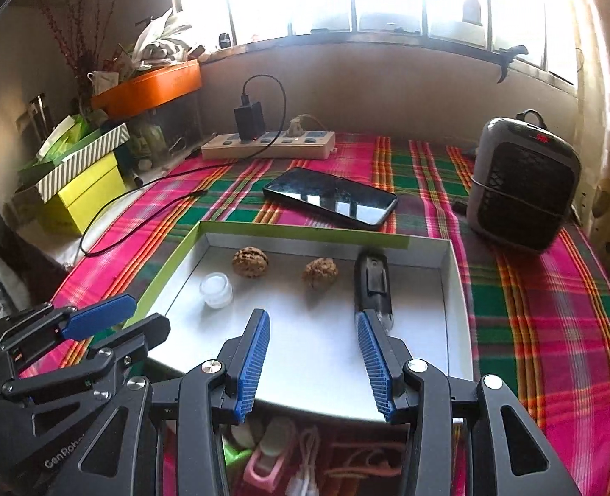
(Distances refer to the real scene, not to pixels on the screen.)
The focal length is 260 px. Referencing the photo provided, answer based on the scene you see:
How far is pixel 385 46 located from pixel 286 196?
0.38 metres

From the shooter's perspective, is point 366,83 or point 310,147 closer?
point 310,147

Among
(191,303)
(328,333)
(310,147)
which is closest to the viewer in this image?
(328,333)

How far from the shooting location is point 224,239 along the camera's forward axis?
25.9 cm

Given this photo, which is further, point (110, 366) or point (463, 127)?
point (463, 127)

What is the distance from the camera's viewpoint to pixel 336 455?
115mm

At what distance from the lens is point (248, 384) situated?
0.08 m

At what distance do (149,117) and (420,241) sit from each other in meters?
0.55

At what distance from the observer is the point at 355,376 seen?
159 millimetres

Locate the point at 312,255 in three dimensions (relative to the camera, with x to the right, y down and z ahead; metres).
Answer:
(0.007, 0.007, 0.240)

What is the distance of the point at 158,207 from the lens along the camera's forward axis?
355 mm

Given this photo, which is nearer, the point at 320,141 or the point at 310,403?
the point at 310,403

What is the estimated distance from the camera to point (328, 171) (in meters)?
0.37

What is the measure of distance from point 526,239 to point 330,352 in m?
0.23

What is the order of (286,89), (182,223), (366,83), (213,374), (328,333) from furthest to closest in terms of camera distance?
(286,89) > (366,83) > (182,223) > (328,333) > (213,374)

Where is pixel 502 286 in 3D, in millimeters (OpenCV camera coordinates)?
(187, 36, 193)

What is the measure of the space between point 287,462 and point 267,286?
0.476 feet

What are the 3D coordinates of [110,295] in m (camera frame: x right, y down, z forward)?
(-0.225, 0.054, 0.235)

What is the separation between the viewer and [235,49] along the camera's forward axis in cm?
45.7

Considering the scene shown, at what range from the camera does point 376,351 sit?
3.42 inches

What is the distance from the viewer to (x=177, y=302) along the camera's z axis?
0.22 metres

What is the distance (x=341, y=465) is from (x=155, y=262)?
27.1 cm

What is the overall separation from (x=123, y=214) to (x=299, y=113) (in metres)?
0.41
